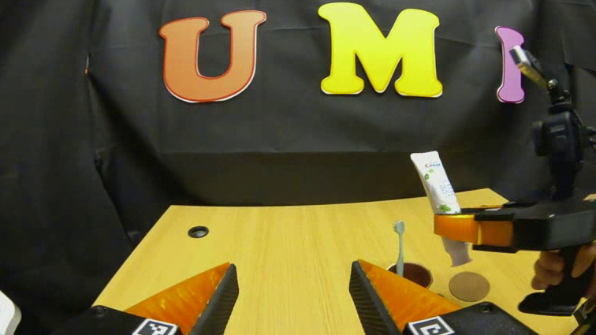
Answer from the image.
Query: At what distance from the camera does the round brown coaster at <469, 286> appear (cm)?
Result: 33.2
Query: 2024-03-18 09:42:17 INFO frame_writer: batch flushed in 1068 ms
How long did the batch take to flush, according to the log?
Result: The batch took 1068 ms to flush.
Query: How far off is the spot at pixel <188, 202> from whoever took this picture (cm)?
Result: 71.0
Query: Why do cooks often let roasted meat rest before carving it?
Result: Resting helps the meat hold on to its juices when it is cut.
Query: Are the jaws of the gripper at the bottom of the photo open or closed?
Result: The jaws are open, with a wide gap between them.
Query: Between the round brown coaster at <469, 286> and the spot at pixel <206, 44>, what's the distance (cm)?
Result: 87.7
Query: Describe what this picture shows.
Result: A light wooden table stands in front of a black cloth with colourful letters on it, with an open orange and black gripper in the foreground and a second handheld gripper on the right holding a white tube near a cup with a toothbrush in it.
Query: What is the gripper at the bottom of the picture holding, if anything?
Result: It isn't holding anything; there is only the table between its jaws.
